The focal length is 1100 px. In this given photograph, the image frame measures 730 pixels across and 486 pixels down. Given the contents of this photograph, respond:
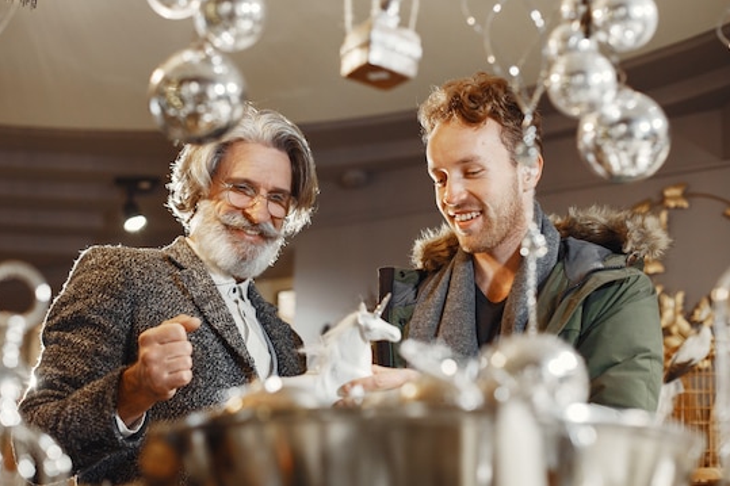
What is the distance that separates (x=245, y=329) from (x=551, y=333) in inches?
22.0

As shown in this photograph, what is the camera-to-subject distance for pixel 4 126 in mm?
4868

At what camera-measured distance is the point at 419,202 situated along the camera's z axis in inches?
200

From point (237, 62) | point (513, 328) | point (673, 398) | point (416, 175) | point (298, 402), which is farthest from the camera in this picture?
point (416, 175)

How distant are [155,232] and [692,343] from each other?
356cm

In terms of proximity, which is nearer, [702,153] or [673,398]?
[673,398]

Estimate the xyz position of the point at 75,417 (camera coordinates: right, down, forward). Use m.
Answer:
(-0.42, 0.25, 1.58)

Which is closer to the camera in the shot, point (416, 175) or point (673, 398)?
point (673, 398)

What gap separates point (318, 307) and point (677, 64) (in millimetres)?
2218

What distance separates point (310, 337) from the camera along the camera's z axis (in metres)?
5.43

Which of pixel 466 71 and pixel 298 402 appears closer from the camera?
pixel 298 402

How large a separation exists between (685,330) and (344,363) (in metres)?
3.24

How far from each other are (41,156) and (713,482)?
3472mm

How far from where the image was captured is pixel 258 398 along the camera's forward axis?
0.81 m

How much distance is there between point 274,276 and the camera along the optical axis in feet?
19.5

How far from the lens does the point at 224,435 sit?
0.75 m

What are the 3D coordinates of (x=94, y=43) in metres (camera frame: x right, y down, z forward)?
(-1.01, -0.74, 4.09)

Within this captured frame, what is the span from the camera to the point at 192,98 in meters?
0.90

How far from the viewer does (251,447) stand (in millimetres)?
732

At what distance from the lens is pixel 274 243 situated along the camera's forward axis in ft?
6.68

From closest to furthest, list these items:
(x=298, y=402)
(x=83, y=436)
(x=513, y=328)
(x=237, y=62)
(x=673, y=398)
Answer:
(x=298, y=402) → (x=83, y=436) → (x=513, y=328) → (x=673, y=398) → (x=237, y=62)

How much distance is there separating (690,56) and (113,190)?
9.54 feet

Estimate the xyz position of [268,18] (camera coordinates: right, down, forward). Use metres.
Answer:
(-0.33, -0.77, 3.77)
